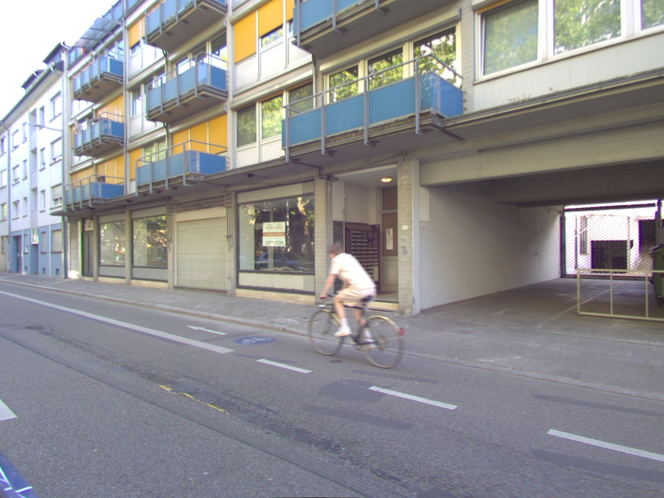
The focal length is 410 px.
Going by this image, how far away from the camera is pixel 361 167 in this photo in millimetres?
10049

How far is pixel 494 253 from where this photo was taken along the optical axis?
1297cm

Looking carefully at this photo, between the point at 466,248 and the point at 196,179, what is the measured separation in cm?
816

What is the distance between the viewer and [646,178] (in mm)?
10640

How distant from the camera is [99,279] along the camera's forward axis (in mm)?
21050

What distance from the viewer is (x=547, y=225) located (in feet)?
57.9

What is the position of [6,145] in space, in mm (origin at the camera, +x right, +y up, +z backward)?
(-28246, 8726, -34933)

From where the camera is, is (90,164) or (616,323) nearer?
(616,323)

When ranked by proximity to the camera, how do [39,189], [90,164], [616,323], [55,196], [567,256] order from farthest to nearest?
[39,189], [55,196], [90,164], [567,256], [616,323]

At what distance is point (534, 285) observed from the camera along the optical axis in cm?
1565

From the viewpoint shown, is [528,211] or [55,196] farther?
[55,196]

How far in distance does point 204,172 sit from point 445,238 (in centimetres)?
752

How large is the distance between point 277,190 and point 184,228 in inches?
211

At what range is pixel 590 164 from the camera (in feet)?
24.6

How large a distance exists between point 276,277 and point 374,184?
3.93 m

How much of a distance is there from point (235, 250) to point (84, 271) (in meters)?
13.9

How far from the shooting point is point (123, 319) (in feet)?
33.3

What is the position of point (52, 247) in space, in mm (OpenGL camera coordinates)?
(-18170, 92, -26343)

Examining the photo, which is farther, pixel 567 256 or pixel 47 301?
pixel 567 256

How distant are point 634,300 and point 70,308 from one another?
15.8m

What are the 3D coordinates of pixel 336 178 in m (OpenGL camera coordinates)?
(0.11, 1.81, -10.84)

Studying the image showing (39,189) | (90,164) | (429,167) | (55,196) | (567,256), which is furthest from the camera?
(39,189)

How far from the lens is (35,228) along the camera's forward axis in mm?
29112
